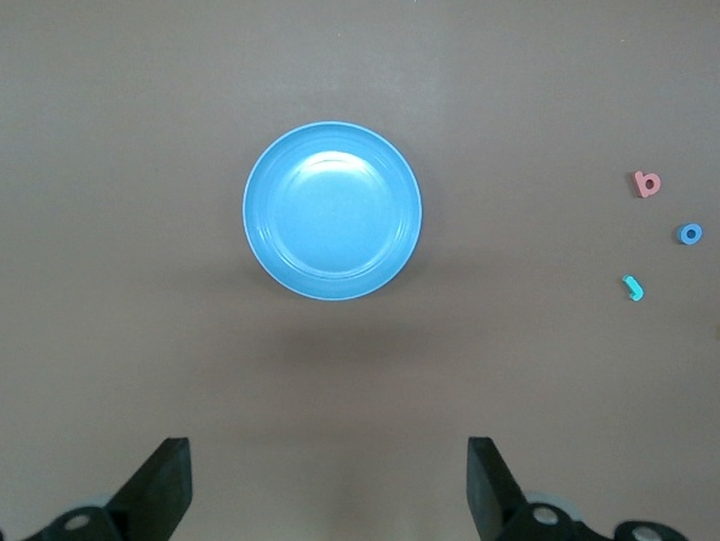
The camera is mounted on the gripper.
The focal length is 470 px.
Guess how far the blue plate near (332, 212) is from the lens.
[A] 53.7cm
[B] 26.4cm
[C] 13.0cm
A
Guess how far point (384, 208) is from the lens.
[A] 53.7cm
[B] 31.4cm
A
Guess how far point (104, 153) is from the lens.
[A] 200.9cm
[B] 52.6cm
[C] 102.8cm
B
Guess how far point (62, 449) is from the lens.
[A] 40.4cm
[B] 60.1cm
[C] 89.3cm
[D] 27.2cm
B
